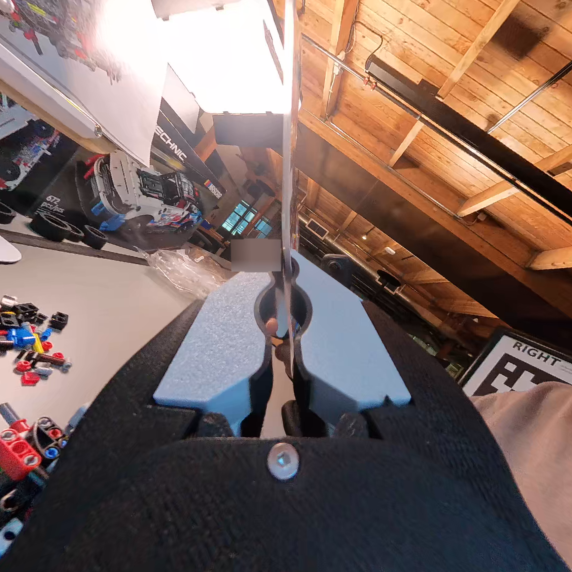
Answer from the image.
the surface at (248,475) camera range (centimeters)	5
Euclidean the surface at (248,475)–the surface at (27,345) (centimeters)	25
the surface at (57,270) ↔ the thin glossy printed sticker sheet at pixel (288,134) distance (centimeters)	36
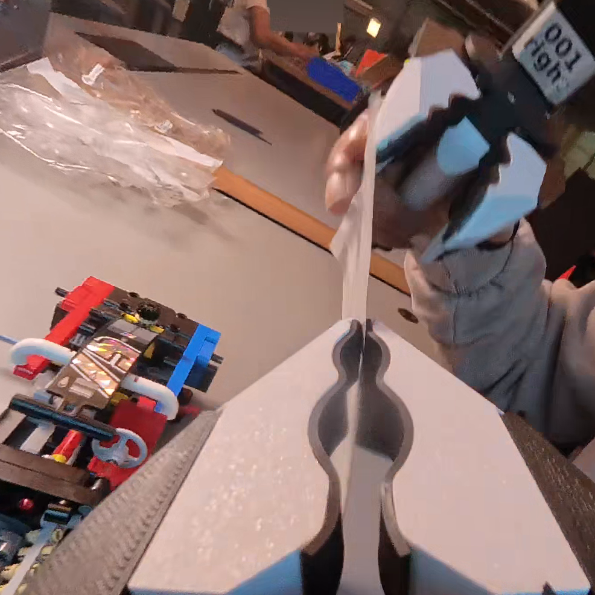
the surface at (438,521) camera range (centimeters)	7
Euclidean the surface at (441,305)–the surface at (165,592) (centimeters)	32
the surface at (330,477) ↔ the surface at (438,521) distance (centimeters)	2
